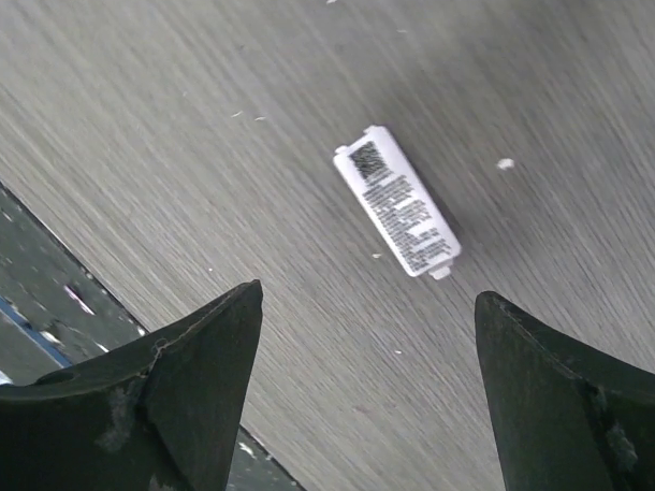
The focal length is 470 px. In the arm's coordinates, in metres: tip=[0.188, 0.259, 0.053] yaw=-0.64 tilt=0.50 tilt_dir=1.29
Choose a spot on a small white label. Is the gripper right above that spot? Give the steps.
Small white label: pixel (370, 161)
Where the gripper would land: (385, 248)
Offset right in the image ≈ -0.006 m
Offset up in the image ≈ 0.033 m
Image right, in the arm's axes = (cos(yaw), sin(yaw)) = (cos(-0.64), sin(-0.64)) = (0.802, -0.597)
Image up, in the arm's axes = (-sin(yaw), cos(yaw)) = (0.597, 0.802)
Move = offset right · image right + offset up · image up = -0.006 · (0.802, -0.597) + 0.033 · (0.597, 0.802) = (0.015, 0.030) m
Target = tip + move = (0.188, 0.259) + (0.015, 0.030) = (0.203, 0.289) m
Distance to move = √(0.015² + 0.030²) = 0.034 m
Lined up (within 0.02 m)? 0.034 ≥ 0.02, so no
